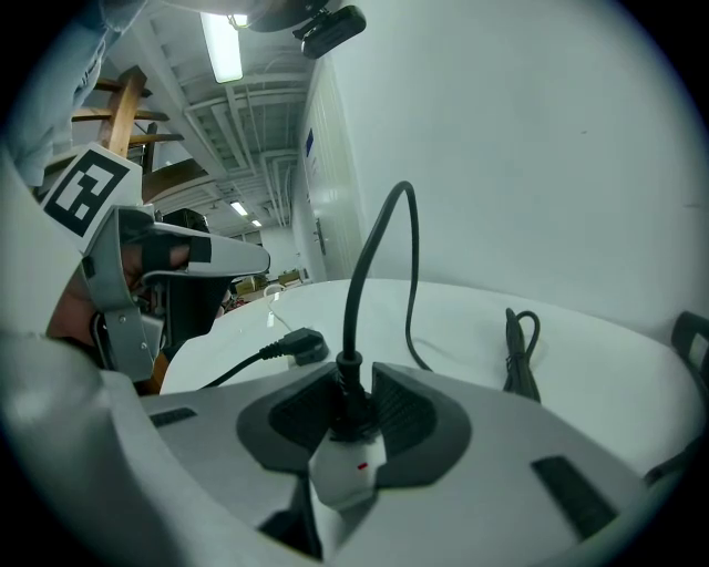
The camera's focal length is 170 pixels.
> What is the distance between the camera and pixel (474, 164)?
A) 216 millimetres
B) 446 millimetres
A) 216 millimetres
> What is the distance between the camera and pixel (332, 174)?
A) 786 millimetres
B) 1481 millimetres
A) 786 millimetres
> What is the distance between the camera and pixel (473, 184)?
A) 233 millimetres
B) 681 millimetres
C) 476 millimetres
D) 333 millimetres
A) 233 millimetres
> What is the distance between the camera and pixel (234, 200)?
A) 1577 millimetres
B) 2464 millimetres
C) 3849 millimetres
B) 2464 millimetres
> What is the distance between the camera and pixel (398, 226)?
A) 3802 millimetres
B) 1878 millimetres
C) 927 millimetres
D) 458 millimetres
D) 458 millimetres
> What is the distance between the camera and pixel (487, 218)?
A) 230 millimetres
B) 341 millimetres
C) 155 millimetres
A) 230 millimetres
